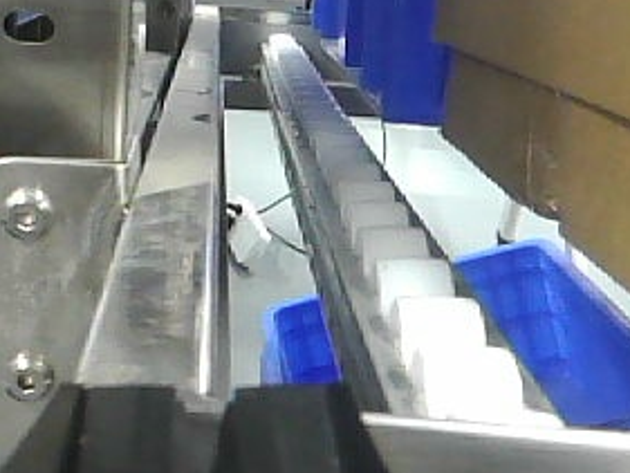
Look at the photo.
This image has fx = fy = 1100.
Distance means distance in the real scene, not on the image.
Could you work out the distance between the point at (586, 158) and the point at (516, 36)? ~84 mm
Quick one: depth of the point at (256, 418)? ~93 mm
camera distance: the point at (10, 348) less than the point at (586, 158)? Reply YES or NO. YES
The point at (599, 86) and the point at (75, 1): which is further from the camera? the point at (599, 86)
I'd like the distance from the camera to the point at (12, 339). ~288 mm
